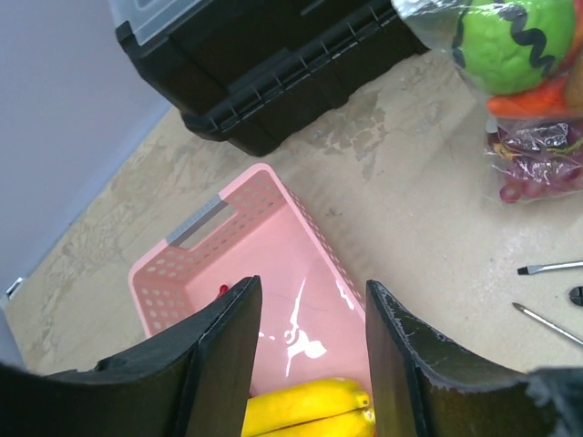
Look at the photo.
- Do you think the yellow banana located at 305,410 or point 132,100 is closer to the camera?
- The yellow banana located at 305,410 is nearer the lens.
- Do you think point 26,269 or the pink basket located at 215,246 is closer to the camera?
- The pink basket located at 215,246 is nearer the lens.
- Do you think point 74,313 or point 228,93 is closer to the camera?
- Point 228,93 is nearer the lens.
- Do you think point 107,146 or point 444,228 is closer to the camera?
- Point 444,228 is nearer the lens.
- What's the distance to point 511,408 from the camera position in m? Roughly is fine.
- It's about 0.04 m away.
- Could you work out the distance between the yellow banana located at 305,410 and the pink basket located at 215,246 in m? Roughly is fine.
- That's roughly 0.22 m.
